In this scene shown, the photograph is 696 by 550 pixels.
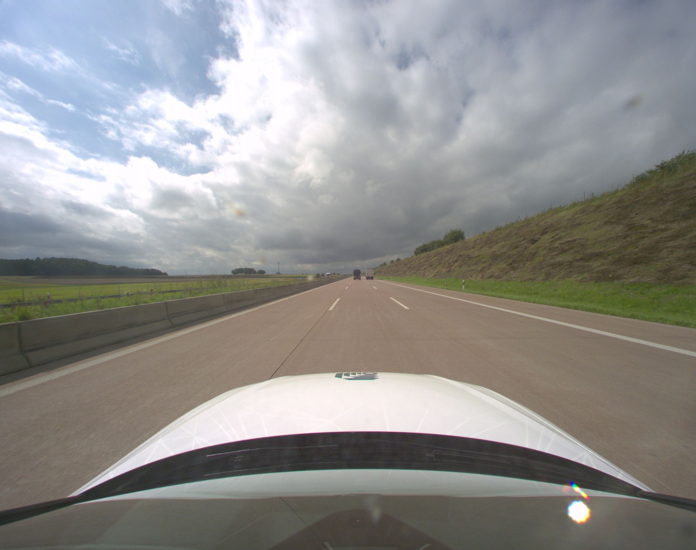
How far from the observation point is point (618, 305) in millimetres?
11746

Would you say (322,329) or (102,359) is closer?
(102,359)

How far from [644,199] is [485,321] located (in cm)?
2400

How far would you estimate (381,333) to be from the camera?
6.72m

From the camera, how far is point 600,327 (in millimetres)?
7178

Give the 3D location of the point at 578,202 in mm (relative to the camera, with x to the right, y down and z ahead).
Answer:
(26585, -8285, 30657)

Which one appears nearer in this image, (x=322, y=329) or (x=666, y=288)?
(x=322, y=329)

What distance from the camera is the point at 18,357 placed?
4.49 m

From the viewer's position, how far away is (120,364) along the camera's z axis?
4.67 meters

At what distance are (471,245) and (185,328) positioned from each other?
5234 cm

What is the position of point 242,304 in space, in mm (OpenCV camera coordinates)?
(-5611, 1531, 13171)

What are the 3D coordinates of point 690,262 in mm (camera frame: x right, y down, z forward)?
(15540, -509, 11999)

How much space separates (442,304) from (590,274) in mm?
11121

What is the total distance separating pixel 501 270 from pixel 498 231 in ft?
76.5

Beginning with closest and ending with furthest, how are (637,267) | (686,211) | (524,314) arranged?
(524,314)
(637,267)
(686,211)

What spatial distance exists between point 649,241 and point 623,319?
12.1 metres

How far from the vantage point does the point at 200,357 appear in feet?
16.3

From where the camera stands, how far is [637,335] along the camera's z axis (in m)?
6.16

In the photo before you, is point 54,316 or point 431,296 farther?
point 431,296

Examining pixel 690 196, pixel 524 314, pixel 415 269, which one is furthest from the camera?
pixel 415 269

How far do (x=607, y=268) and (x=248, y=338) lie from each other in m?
20.2

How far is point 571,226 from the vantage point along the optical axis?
25981 mm

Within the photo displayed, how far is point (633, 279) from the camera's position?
44.7 feet
